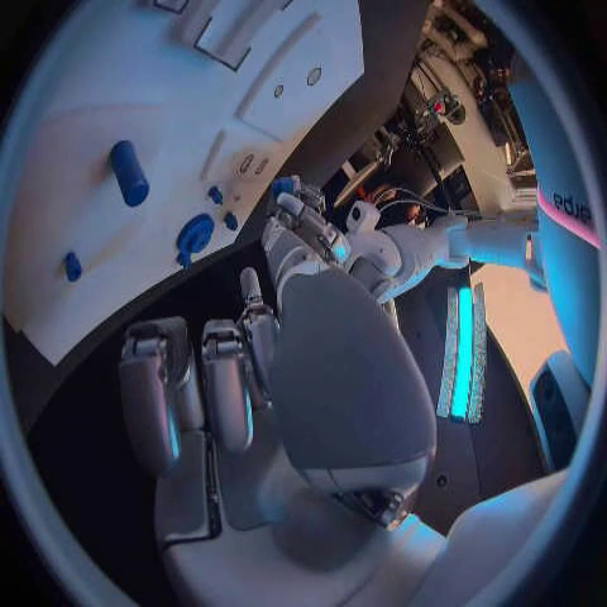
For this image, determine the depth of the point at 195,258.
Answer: Estimated at 27.9 cm.
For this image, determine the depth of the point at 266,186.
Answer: Estimated at 29.4 cm.
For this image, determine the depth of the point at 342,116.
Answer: Estimated at 25.2 cm.
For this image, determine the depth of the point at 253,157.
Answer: Estimated at 18.5 cm.
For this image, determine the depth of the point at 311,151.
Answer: Estimated at 30.2 cm.
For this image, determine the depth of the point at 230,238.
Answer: Estimated at 35.7 cm.
